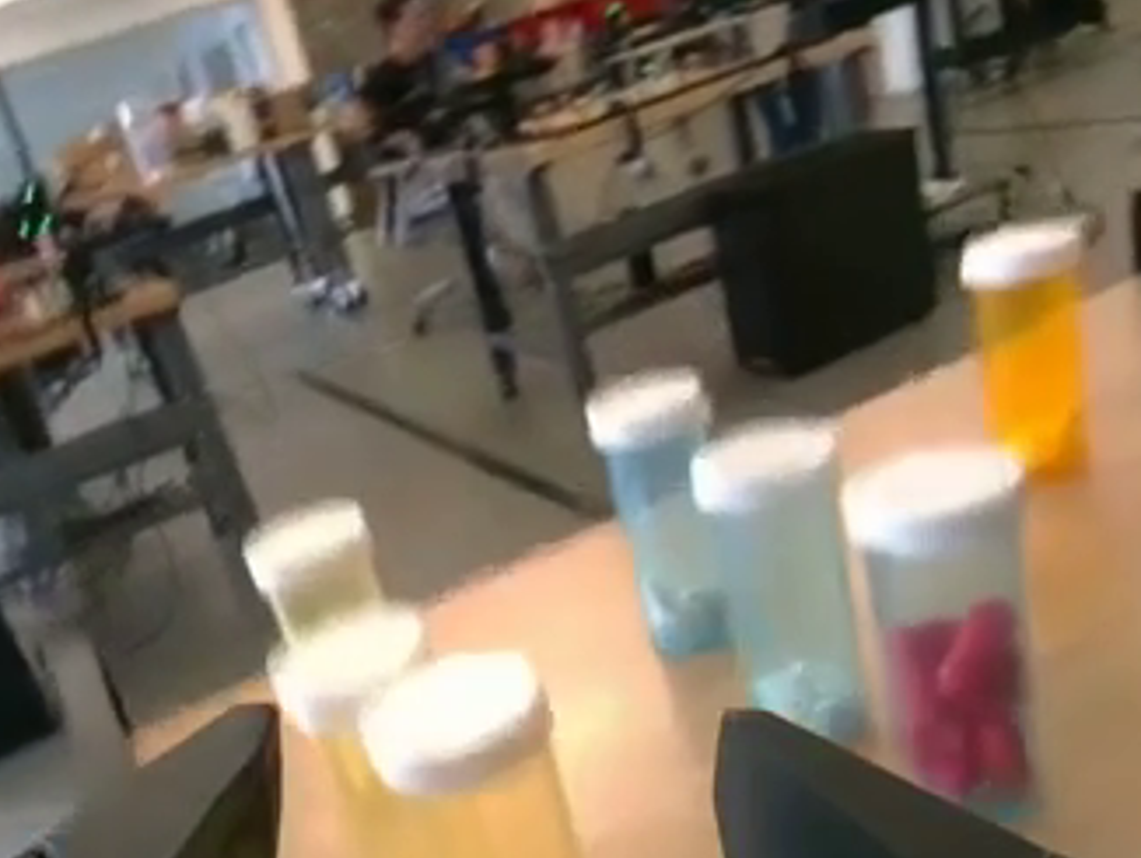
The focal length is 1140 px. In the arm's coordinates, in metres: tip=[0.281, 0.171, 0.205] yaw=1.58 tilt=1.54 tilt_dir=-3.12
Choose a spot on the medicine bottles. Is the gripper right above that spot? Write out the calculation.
Medicine bottles: at (488, 845)
Where the gripper would land: below the image
Error right in the image ≈ -0.012 m
Error up in the image ≈ 0.043 m
Image right, in the arm's axes = (cos(yaw), sin(yaw)) = (cos(1.58), sin(1.58)) = (-0.009, 1.000)
Image up, in the arm's axes = (-sin(yaw), cos(yaw)) = (-1.000, -0.009)
Move = error right × image right + error up × image up = -0.012 × (-0.009, 1.000) + 0.043 × (-1.000, -0.009) = (-0.043, -0.012) m
Goal = tip + move = (0.281, 0.171) + (-0.043, -0.012) = (0.238, 0.159) m
Distance to move = √((-0.043)² + (-0.012)²) = 0.045 m
Lined up (within 0.02 m)? 0.045 ≥ 0.02, so no
